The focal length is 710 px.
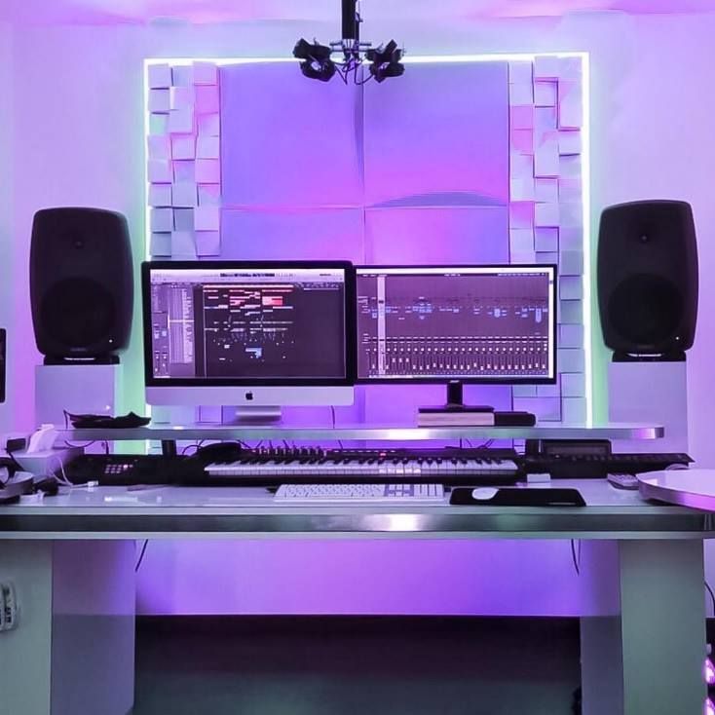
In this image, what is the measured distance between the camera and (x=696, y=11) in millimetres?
2725

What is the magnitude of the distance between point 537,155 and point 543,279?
0.95 m

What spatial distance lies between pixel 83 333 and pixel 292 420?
0.82 meters

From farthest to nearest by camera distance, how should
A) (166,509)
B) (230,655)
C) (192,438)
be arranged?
(230,655), (192,438), (166,509)

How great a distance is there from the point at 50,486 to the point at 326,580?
1437 millimetres

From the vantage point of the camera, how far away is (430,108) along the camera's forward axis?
109 inches

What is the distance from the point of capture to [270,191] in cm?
279

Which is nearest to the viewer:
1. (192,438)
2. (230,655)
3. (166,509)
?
(166,509)

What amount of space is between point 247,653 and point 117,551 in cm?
82

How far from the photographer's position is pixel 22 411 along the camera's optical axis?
279 centimetres

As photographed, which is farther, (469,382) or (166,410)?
(166,410)

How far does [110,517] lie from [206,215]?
5.36ft

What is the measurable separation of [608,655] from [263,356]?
1.10 meters

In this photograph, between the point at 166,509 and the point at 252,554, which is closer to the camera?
the point at 166,509

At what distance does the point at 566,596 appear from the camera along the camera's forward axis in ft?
8.89

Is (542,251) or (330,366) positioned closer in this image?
(330,366)

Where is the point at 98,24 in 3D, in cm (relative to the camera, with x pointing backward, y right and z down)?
(-281, -102, -131)

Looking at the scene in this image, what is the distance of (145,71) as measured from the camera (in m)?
2.80

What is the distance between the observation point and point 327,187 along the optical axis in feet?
9.12

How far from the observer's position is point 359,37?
2.75m

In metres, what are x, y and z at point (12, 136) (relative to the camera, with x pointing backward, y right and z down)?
(-2.81, -1.36, -0.87)

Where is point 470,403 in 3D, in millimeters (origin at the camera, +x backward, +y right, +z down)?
(-2740, 436, 178)

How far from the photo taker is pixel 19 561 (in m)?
1.48
